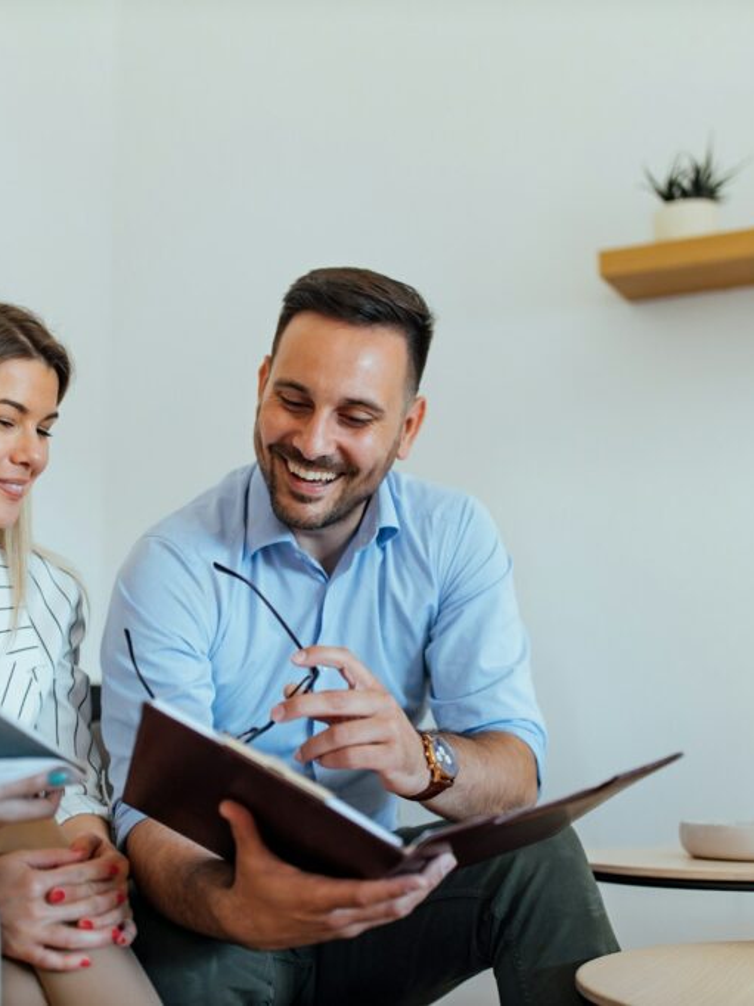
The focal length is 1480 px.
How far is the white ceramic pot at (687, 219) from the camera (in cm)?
271.7
